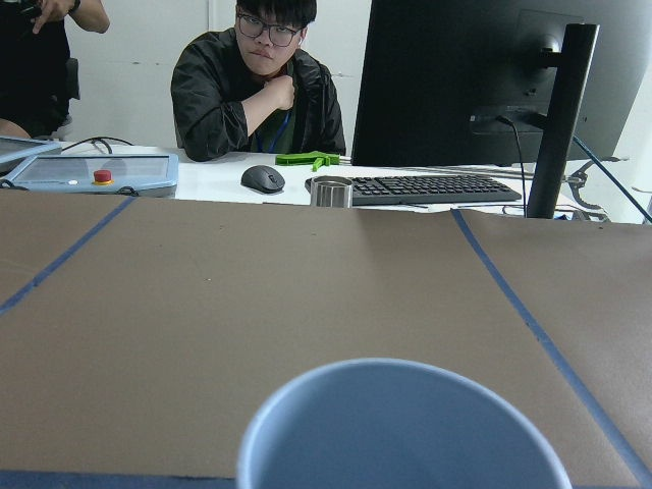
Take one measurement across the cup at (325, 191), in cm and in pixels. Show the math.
Physical size ≈ 5.4 cm
Edges: (311, 191), (351, 191)
Size in pixels = 351 - 311 = 40 px
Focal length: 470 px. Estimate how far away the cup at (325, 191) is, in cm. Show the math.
Distance from the camera = focal length * physical size / size in pixels = 470 * 5.4 / 40 = 63.5 cm
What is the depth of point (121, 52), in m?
2.271
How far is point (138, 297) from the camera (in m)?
0.374
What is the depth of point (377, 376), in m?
0.169
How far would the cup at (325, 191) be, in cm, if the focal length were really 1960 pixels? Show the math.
Distance from the camera = focal length * physical size / size in pixels = 1960 * 5.4 / 40 = 264.6 cm
